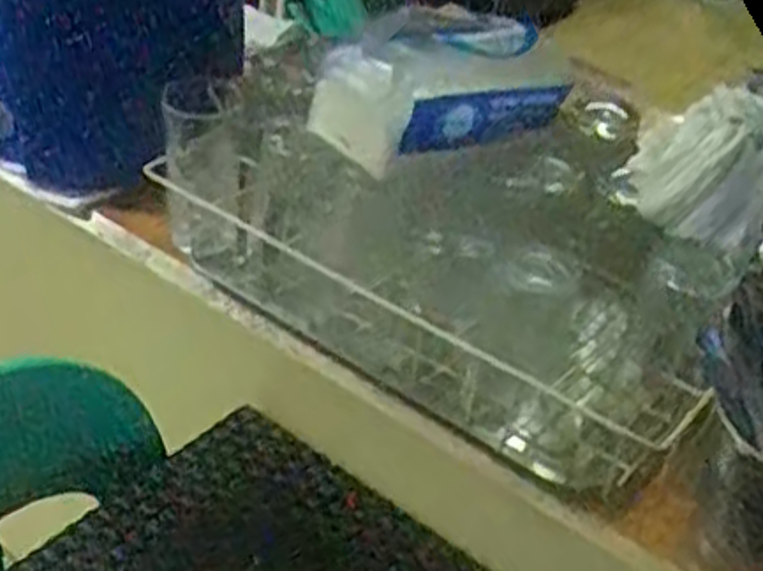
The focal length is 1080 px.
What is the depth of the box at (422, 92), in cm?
85.6
